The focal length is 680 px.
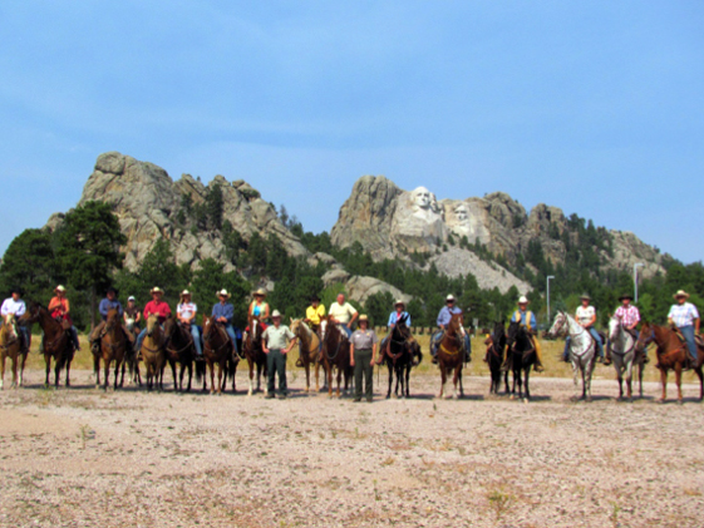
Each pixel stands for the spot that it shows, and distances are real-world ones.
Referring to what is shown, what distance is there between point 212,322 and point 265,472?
10.2 metres

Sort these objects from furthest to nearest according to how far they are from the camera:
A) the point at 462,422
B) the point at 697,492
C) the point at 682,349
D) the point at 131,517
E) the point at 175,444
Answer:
the point at 682,349 → the point at 462,422 → the point at 175,444 → the point at 697,492 → the point at 131,517

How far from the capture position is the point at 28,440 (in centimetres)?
1177

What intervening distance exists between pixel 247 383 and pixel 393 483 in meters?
16.7

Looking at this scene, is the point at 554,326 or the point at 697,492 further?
the point at 554,326

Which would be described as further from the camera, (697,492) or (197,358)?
(197,358)

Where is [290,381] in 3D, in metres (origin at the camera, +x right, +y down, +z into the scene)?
(-2.39, 4.58, 26.29)

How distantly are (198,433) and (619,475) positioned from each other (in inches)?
296

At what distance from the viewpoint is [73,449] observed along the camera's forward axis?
1115 centimetres

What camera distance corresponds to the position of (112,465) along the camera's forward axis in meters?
10.1

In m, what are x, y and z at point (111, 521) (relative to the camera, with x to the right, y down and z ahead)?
(-2.70, 2.88, 7.57)

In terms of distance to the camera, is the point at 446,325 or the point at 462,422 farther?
the point at 446,325

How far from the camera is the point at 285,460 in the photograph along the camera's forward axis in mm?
10710

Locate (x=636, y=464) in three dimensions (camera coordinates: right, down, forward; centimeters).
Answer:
(447, 316, 1069)

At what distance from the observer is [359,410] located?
16939mm

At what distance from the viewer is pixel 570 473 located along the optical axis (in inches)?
397

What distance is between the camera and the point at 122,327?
20.6m

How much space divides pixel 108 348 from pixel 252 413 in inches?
248

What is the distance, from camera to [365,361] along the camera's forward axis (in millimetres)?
19128

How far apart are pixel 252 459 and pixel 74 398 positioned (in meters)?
9.80

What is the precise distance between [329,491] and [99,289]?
71390 millimetres

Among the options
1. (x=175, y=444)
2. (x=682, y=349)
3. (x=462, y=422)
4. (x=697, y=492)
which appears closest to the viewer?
(x=697, y=492)

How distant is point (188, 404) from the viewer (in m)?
17.8
